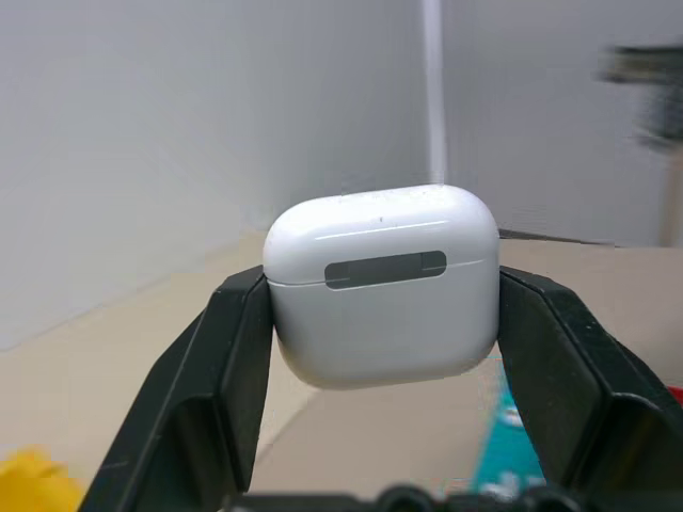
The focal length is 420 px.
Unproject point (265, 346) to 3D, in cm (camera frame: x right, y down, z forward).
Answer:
(-1.6, 1.9, 8.9)

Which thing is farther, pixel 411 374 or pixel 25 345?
pixel 25 345

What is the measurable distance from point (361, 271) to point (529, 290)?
3.3 centimetres

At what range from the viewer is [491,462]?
0.885 ft

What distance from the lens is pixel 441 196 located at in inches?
3.38

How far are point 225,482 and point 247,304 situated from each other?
0.100 feet

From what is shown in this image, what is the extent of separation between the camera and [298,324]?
0.288 ft

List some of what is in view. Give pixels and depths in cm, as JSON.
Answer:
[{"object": "white case", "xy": [383, 284], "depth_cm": 8.4}]

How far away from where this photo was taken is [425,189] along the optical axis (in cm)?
8.9

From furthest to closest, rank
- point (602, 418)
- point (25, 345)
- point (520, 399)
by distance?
point (25, 345) > point (520, 399) > point (602, 418)

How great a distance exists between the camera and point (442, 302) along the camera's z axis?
3.35 inches

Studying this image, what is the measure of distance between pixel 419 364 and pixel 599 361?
0.118 ft

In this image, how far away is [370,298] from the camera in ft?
0.28

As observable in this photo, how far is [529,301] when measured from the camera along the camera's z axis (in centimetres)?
8.1

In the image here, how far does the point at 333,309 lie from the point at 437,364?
0.03m

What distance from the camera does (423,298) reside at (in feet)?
0.28

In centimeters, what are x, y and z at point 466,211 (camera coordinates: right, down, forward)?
(2.5, -0.9, 8.4)

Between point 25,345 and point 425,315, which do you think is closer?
point 425,315
